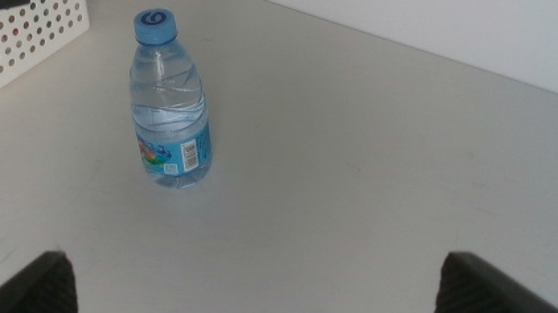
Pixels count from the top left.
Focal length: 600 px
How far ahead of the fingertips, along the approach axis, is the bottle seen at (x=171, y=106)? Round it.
Approx. 35 cm.

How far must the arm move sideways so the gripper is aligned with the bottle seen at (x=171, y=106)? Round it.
Left 5 cm.

